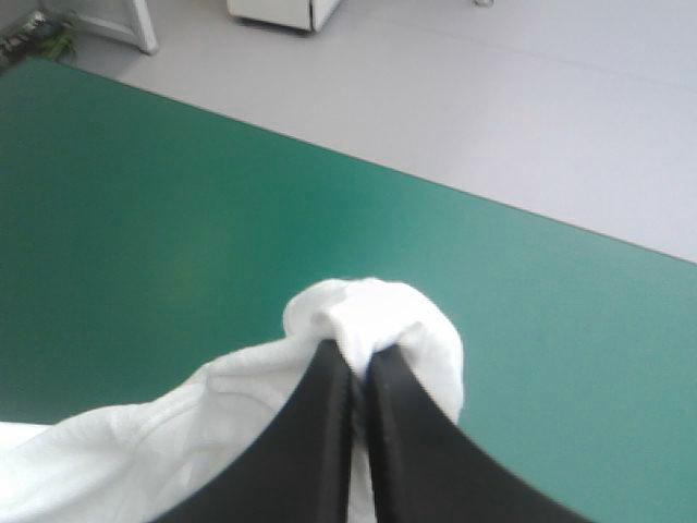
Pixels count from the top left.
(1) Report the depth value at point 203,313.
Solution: 574 mm.
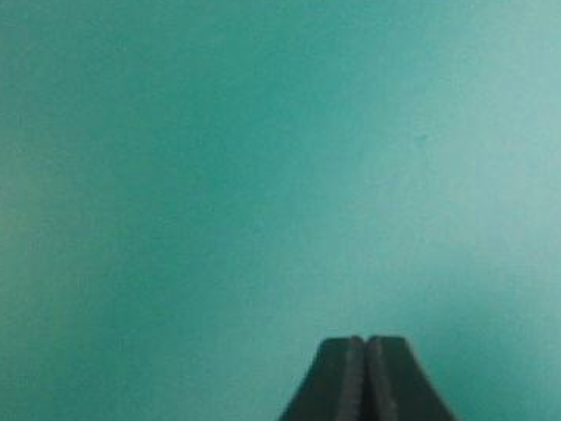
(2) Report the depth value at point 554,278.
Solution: 192 mm.
